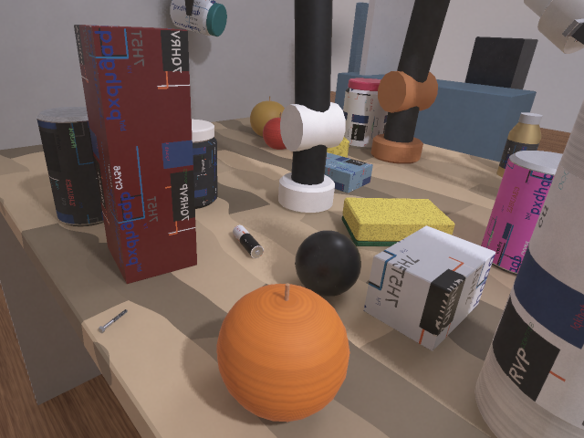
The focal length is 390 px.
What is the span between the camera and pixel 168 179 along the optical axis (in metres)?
0.325

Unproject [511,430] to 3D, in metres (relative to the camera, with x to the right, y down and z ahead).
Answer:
(0.122, 0.118, 0.229)

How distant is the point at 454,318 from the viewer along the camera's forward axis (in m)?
0.311

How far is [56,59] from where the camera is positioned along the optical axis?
2.197 ft

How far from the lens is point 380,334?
1.018 ft

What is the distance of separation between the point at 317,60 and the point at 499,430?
14.77 inches

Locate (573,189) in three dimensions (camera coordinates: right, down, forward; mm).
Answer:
(126, -13, 187)

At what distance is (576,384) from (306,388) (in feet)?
0.420

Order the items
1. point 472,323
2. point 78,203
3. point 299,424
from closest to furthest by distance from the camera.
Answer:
point 299,424
point 472,323
point 78,203

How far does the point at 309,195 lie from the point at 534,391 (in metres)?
0.316

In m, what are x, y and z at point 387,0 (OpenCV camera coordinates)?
(0.432, -1.003, 1.843)

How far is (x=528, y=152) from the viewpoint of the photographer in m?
0.404

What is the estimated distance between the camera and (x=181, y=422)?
227 millimetres

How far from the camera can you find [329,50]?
450 millimetres

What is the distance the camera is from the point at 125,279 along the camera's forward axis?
0.340m

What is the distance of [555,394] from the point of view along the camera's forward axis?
205 millimetres

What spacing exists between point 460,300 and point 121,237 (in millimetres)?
272

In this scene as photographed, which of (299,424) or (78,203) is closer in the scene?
(299,424)

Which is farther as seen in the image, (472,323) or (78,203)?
(78,203)

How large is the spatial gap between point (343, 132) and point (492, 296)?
238 millimetres

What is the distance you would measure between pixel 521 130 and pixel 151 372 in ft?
2.143

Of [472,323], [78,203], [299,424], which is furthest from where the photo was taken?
[78,203]
